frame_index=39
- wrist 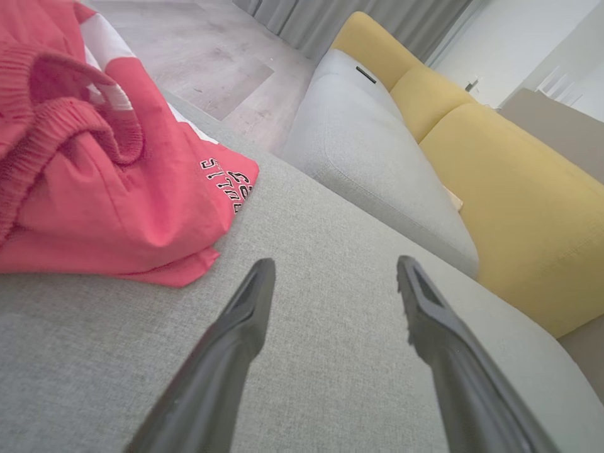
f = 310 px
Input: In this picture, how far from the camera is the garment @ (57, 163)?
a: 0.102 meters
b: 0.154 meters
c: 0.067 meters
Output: b
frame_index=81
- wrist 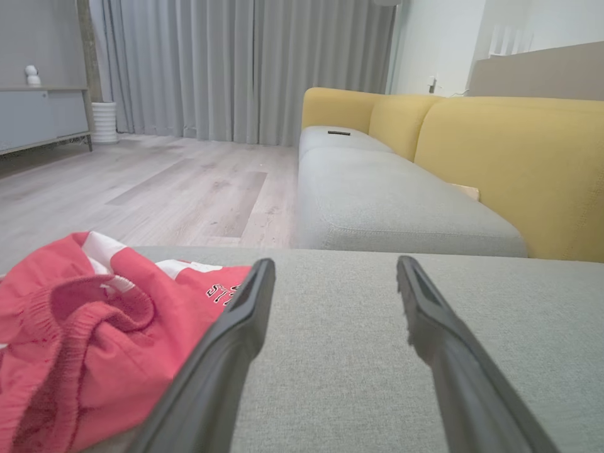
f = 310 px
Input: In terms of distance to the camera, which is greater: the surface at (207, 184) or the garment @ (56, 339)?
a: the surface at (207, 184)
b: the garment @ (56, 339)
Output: a
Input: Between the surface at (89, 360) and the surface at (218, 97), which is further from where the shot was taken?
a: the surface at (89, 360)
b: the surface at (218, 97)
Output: b
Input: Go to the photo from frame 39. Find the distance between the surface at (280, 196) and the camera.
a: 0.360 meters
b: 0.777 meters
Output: a
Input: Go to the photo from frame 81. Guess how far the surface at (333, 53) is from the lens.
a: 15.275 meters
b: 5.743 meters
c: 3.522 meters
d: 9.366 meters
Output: c
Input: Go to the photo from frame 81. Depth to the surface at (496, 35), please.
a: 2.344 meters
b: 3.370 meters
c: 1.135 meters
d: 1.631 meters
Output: d
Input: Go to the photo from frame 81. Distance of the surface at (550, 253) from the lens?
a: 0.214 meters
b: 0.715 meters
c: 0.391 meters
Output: b
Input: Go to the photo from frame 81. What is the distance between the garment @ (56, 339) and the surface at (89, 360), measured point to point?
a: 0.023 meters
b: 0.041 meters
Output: a
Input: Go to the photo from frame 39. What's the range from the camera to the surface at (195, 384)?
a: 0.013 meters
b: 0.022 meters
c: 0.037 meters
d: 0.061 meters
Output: d
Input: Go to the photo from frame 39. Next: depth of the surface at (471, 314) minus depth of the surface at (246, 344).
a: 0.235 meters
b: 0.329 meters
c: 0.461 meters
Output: b
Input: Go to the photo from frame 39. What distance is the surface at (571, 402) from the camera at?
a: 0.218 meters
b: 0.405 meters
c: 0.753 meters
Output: b
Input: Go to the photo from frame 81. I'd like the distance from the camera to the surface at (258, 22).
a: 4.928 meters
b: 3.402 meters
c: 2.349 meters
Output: b
